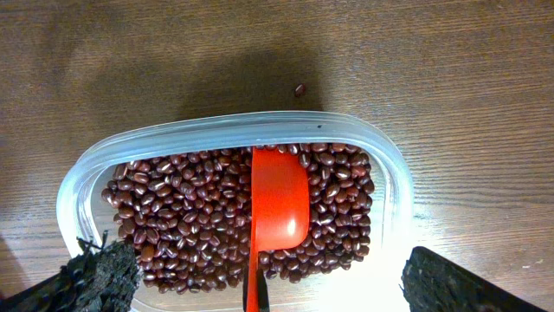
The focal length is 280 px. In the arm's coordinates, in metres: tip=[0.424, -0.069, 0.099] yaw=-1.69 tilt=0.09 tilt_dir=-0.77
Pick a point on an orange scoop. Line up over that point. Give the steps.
Orange scoop: pixel (280, 177)
Where the gripper would land: (270, 196)
Error right in the image ≈ 0.004 m
Error up in the image ≈ 0.008 m
Image right, in the arm's axes = (cos(yaw), sin(yaw)) = (cos(-1.69), sin(-1.69)) = (-0.119, -0.993)
Image up, in the arm's axes = (-sin(yaw), cos(yaw)) = (0.993, -0.119)
Move = error right × image right + error up × image up = 0.004 × (-0.119, -0.993) + 0.008 × (0.993, -0.119) = (0.007, -0.005) m
Target = tip + move = (0.424, -0.069) + (0.007, -0.005) = (0.431, -0.074) m
Distance to move = √(0.007² + (-0.005)²) = 0.009 m
Already lined up (within 0.02 m)? 0.009 < 0.02, so yes
